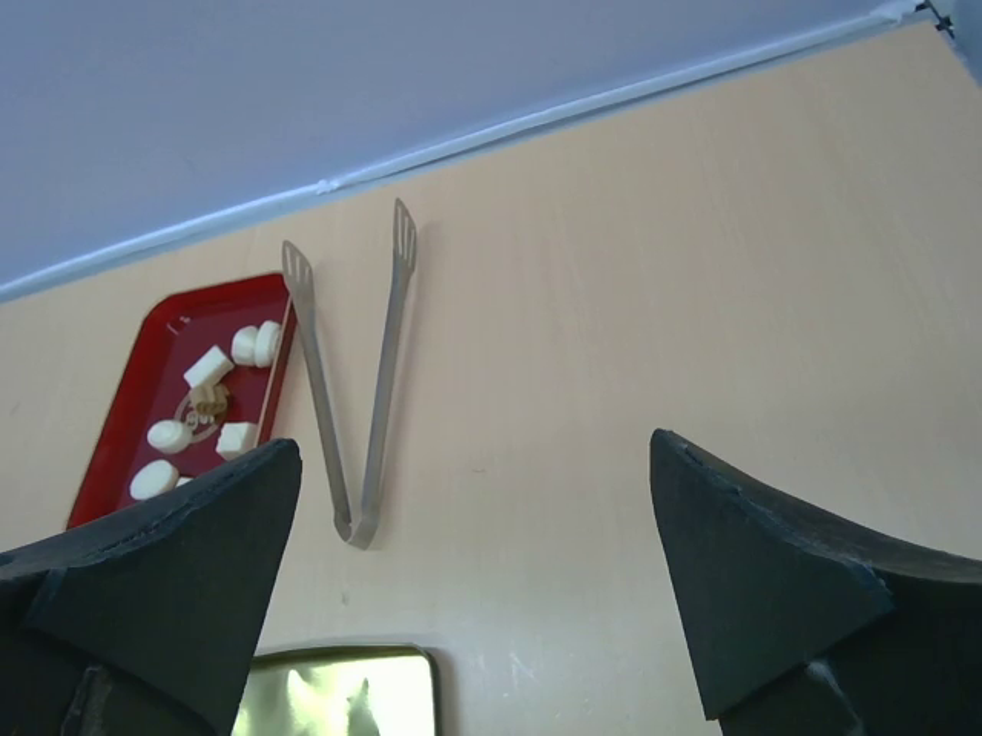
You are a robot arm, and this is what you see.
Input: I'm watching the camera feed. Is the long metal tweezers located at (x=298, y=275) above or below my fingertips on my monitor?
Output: Above.
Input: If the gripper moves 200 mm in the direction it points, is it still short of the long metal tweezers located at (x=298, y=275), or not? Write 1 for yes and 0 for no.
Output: 1
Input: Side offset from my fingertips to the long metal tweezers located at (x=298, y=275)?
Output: Left by 16.0 cm.
